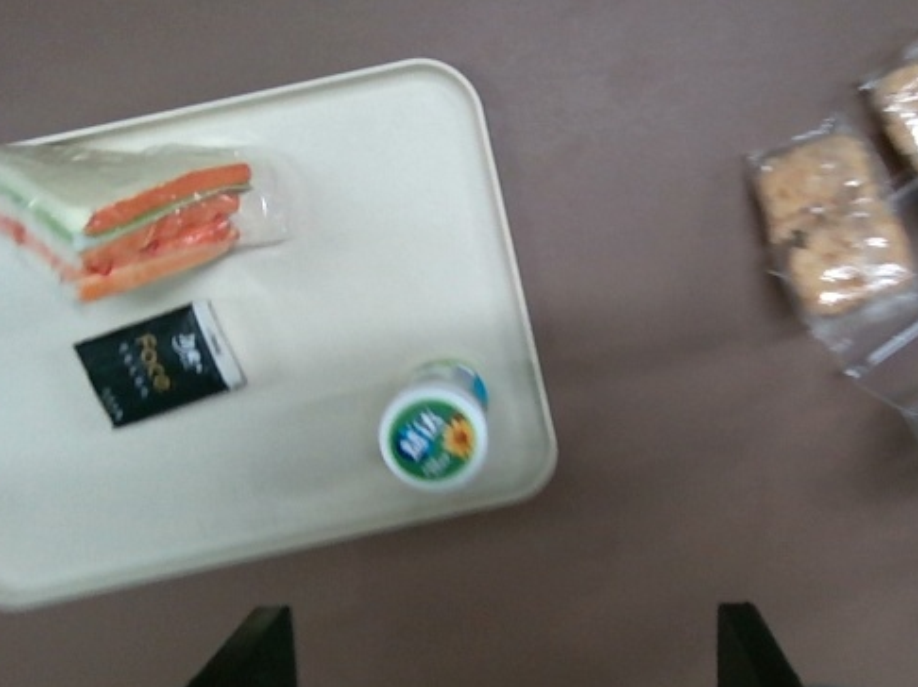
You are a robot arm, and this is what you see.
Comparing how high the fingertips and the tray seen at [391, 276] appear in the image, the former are lower.
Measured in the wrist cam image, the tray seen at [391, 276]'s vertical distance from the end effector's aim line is 6.8 cm up.
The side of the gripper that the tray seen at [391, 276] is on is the left.
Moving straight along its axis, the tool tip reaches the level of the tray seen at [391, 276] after 28.6 cm.
